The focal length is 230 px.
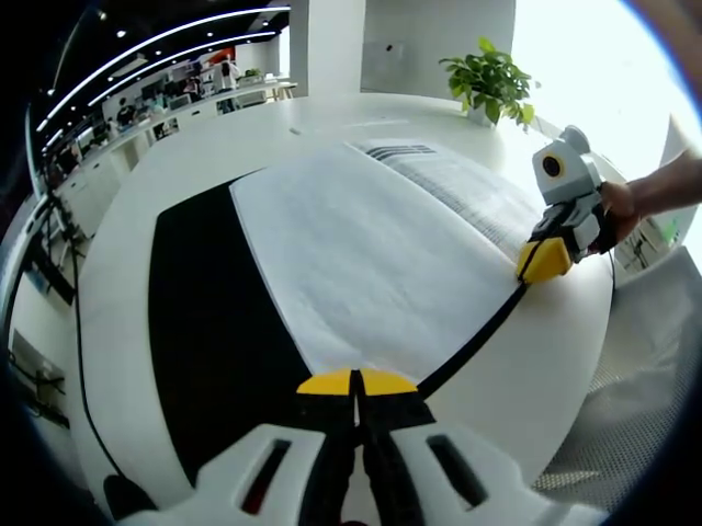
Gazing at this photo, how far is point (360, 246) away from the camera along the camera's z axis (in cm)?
18.5

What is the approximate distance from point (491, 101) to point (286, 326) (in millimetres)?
877

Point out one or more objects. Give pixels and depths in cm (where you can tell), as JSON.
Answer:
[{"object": "potted plant", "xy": [490, 79]}, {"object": "black cover", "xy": [208, 328], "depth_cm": 13.2}]

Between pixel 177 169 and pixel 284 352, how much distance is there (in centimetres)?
43.0

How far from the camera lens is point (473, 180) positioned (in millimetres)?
273

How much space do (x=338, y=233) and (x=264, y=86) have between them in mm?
2656

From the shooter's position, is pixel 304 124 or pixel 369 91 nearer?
pixel 304 124

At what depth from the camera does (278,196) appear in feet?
0.766

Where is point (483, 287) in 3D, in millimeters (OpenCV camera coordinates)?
(99, 19, 158)

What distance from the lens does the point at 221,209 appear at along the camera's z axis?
0.730 ft

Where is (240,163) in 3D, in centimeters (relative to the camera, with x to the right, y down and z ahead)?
(-17.7, -15.4, 30.5)

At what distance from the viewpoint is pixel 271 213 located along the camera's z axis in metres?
0.214

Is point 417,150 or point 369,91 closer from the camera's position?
point 417,150

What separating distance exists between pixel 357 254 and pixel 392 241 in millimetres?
32

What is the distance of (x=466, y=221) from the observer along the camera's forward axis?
0.206 metres

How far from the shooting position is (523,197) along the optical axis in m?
0.258

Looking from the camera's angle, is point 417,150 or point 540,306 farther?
point 417,150

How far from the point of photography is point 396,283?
0.161 m
